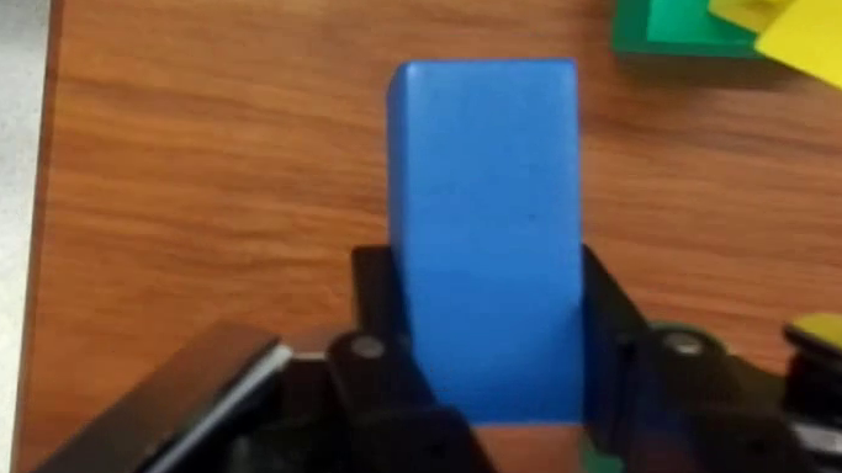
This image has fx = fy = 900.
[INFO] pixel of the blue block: (490, 242)
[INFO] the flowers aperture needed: Not in view.
